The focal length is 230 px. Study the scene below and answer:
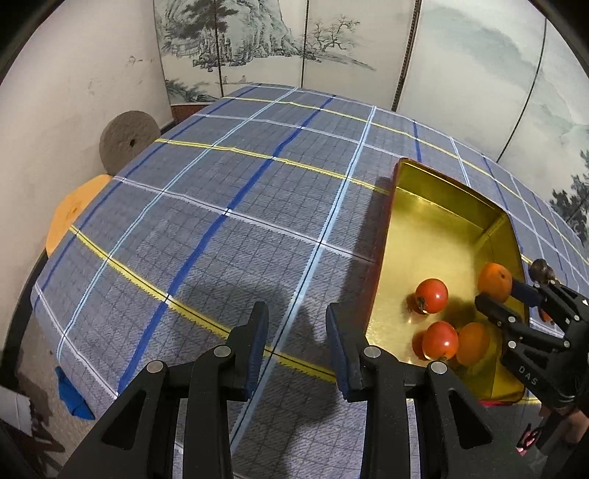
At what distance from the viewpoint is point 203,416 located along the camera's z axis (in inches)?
1.78

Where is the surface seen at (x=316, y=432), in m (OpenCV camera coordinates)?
(0.016, 0.131, 0.123)

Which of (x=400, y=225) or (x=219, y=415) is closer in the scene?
(x=219, y=415)

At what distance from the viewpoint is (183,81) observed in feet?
3.376

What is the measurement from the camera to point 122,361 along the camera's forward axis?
0.136 meters

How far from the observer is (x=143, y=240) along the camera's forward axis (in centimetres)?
20.6

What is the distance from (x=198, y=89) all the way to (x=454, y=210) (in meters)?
1.501

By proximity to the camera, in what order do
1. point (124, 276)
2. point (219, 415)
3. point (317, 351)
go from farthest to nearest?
point (124, 276), point (317, 351), point (219, 415)

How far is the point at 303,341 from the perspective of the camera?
16.3cm

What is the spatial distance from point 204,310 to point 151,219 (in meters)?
0.134

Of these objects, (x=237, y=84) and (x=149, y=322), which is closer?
(x=149, y=322)

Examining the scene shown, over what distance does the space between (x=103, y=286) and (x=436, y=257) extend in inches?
14.04

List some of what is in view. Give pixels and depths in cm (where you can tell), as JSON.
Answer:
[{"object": "stone disc", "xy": [127, 142], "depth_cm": 100.6}, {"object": "orange round seat", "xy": [70, 210]}, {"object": "tin", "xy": [449, 184], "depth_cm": 22.3}]

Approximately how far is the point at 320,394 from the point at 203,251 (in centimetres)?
16.0

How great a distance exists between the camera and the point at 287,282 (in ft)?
0.623

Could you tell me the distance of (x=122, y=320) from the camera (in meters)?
0.156

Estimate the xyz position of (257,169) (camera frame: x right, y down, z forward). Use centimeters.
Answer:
(-4.7, -10.2, 27.3)

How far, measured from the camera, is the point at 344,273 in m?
0.197
